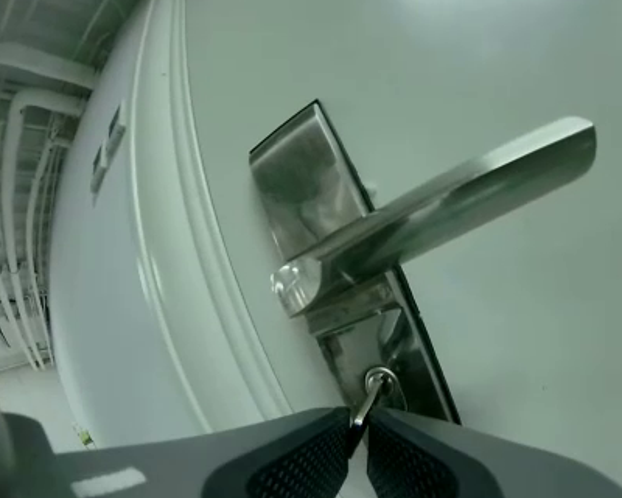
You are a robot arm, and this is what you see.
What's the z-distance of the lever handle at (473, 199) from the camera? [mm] 67 millimeters
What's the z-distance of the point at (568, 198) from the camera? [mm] 80 millimeters
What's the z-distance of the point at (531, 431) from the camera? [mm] 75 millimeters
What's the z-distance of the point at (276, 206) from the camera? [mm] 171 millimeters
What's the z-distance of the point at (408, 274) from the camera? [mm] 128 millimeters
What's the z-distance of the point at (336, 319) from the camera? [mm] 135 millimeters
